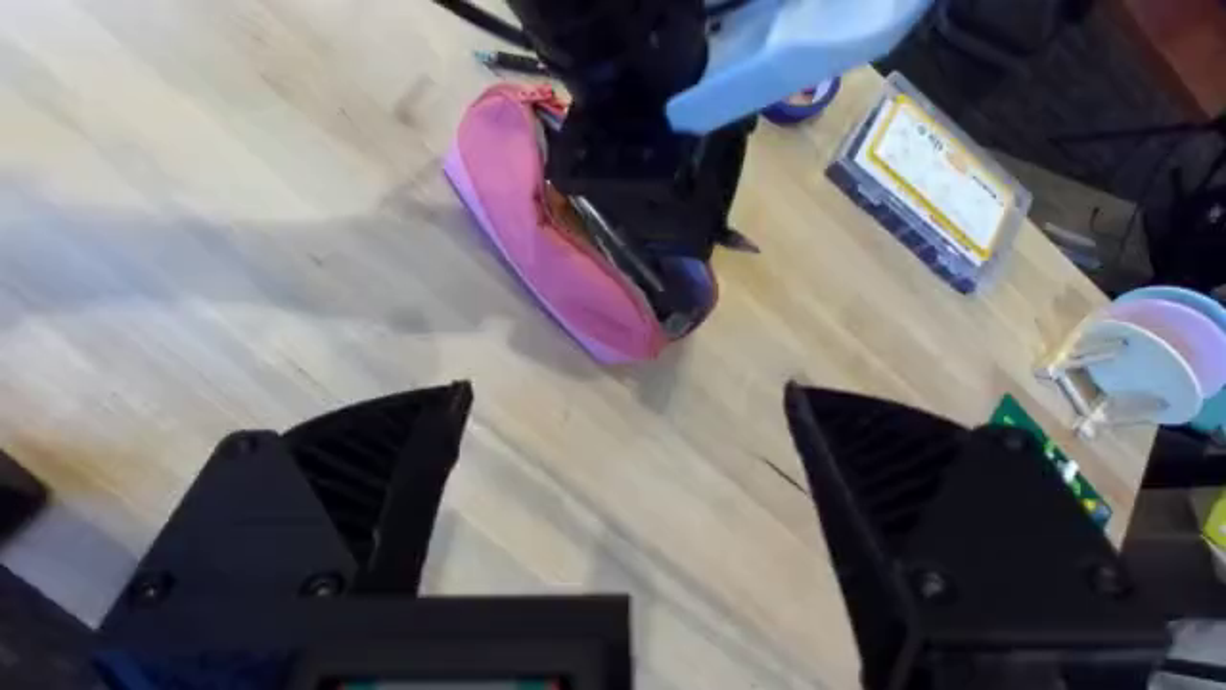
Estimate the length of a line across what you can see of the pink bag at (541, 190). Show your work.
Actual size ≈ 21.9 cm
Endpoints: (470, 110), (671, 338)
Size in pixels = √((671 − 470)² + (338 − 110)²) = 304 px
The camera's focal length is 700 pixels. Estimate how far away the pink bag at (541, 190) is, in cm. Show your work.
Depth = focal length × actual size ÷ size in pixels = 700 × 21.9 ÷ 304 = 50.4 cm
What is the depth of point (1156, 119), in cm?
239.7
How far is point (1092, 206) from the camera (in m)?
1.99
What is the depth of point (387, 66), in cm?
53.4
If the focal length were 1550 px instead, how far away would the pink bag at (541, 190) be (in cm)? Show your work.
Depth = focal length × actual size ÷ size in pixels = 1550 × 21.9 ÷ 304 = 111.7 cm
